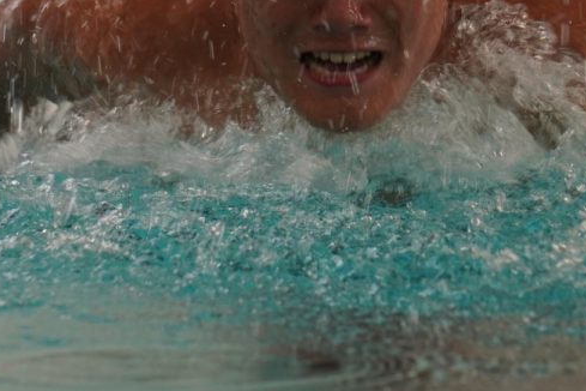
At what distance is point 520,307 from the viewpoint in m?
1.95

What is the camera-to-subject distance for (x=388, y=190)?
2.44 meters

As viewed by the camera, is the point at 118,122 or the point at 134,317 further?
the point at 118,122

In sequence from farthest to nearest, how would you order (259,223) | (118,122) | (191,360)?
(118,122) > (259,223) > (191,360)

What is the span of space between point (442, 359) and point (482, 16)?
1.00m

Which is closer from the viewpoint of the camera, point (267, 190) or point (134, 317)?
point (134, 317)

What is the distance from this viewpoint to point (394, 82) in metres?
2.44

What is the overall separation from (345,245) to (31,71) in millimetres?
865

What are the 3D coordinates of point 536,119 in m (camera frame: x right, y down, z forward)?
(0.41, -0.13, 2.60)

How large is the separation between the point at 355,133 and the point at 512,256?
0.51 metres

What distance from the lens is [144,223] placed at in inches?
89.6

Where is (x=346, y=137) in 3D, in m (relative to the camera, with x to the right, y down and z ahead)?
(0.09, -0.10, 2.57)

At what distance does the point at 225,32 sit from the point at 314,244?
649 millimetres

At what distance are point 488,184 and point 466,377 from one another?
2.41 ft

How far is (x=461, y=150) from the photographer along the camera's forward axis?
2.55 metres

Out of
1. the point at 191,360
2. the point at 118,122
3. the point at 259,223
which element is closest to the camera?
the point at 191,360

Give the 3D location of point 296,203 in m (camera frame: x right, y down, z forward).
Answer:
(0.01, 0.01, 2.36)

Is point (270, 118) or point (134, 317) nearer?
point (134, 317)

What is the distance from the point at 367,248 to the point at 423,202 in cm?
23

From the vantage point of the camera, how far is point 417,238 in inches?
86.9

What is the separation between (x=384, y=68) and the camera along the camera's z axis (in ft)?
7.94

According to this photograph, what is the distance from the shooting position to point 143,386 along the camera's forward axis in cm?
176

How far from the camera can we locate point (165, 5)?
278 centimetres
